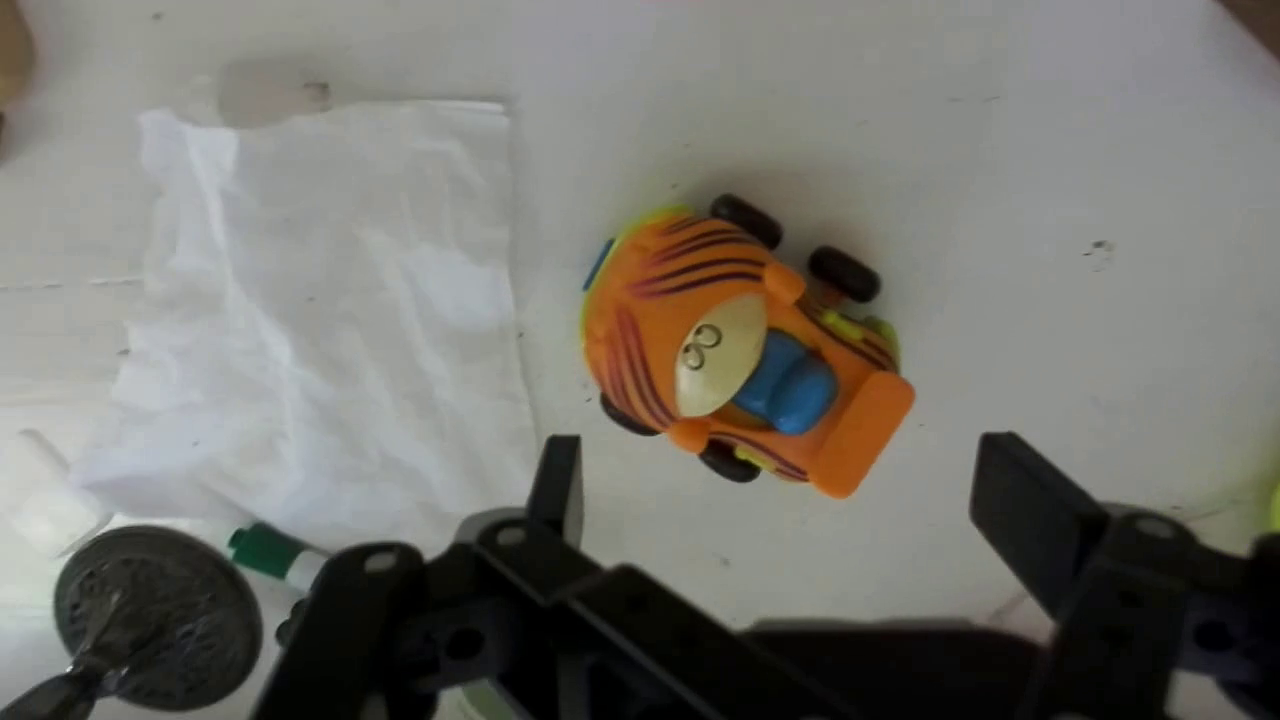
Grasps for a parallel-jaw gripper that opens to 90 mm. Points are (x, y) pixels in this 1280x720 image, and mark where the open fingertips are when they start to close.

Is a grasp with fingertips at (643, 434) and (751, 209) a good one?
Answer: Yes

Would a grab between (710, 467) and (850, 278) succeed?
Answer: Yes

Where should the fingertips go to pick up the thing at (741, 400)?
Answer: [[668, 452], [809, 245]]

